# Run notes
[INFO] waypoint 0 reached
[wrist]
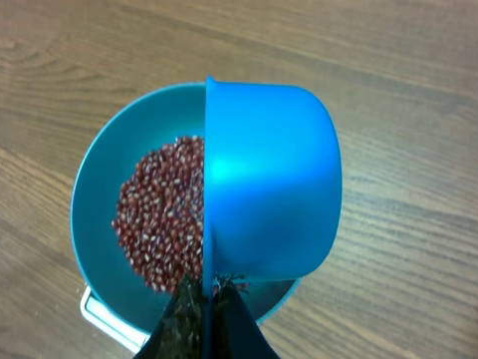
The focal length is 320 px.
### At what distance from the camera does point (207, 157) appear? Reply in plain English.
Roughly 99 mm.

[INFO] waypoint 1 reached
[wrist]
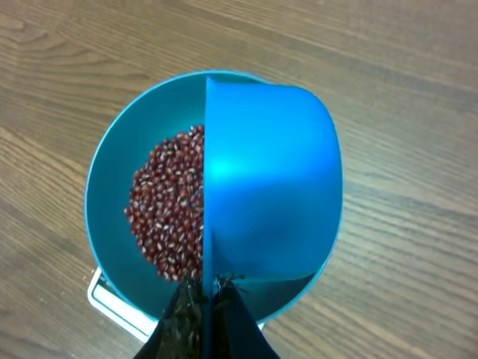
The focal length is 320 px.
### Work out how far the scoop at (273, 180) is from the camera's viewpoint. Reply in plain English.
Maybe 102 mm.

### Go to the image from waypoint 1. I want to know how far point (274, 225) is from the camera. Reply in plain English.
Roughly 104 mm.

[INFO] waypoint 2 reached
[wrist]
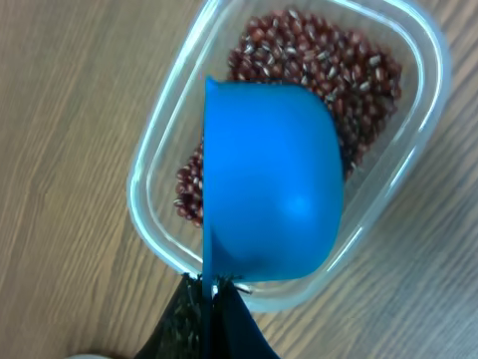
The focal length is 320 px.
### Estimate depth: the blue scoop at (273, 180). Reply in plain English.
The blue scoop at (273, 180) sits about 98 mm away.

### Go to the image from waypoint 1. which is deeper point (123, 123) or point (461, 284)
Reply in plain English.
Probably point (461, 284).

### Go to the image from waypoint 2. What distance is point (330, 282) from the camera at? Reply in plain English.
Approximately 227 mm.

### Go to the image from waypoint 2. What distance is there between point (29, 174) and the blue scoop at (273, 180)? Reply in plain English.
I get 275 mm.

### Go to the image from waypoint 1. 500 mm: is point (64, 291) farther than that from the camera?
no

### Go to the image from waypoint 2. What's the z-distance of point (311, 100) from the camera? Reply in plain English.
Its depth is about 115 mm.

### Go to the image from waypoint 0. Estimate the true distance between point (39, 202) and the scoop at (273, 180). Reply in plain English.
The distance is about 324 mm.

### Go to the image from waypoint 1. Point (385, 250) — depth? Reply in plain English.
281 mm, roughly.

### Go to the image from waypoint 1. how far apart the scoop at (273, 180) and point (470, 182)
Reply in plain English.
Roughly 257 mm.

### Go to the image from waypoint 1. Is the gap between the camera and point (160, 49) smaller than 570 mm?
yes

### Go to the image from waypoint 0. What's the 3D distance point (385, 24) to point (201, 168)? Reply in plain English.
Best guess: 229 mm.

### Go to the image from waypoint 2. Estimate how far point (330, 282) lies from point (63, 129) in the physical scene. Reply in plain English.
Best guess: 246 mm.

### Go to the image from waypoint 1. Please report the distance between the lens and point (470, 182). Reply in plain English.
It's roughly 283 mm from the lens.

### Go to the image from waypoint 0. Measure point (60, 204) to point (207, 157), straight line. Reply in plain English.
Straight line: 293 mm.

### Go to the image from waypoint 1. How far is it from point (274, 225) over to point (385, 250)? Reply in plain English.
About 214 mm.

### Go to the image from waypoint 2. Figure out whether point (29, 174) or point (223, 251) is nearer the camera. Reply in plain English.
I'd say point (223, 251).

